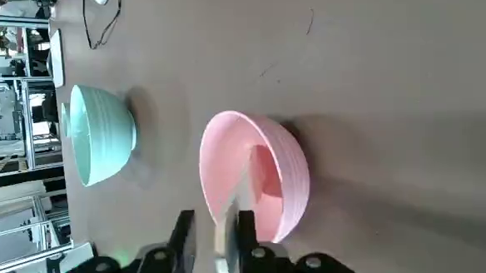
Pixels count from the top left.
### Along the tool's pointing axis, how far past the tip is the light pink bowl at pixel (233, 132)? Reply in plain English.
Approximately 15.2 centimeters.

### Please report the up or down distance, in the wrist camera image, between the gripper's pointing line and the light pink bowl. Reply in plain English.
Move 1.7 centimeters up.

